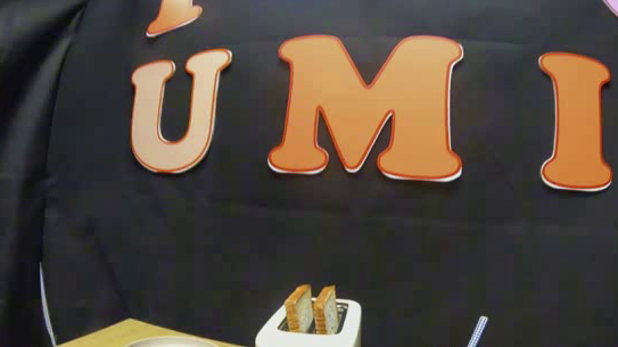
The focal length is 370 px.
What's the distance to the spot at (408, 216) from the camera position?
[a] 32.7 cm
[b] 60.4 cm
[b] 60.4 cm

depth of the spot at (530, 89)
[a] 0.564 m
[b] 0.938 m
[a] 0.564 m

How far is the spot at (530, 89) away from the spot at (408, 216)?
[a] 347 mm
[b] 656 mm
[a] 347 mm

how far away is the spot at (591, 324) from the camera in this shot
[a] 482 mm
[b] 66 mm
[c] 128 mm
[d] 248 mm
[a] 482 mm

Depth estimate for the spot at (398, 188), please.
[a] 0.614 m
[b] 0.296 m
[a] 0.614 m

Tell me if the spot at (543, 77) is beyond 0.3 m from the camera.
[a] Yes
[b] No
[a] Yes

